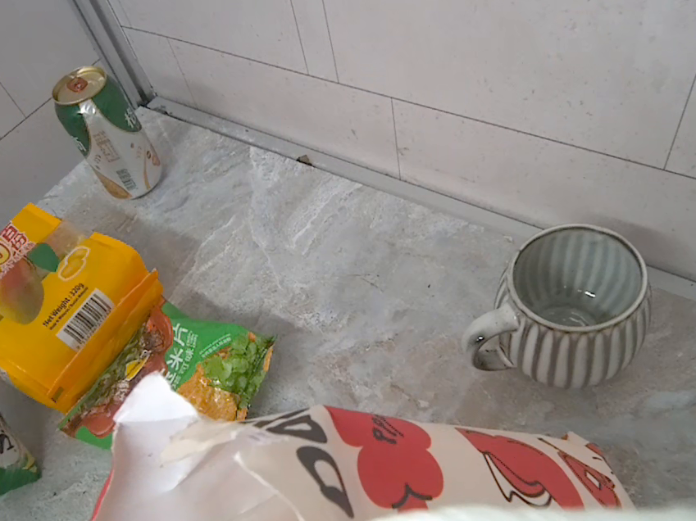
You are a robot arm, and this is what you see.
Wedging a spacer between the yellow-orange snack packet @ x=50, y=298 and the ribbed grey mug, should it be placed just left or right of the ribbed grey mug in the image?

Left.

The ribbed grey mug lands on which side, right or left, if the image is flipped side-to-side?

Left.

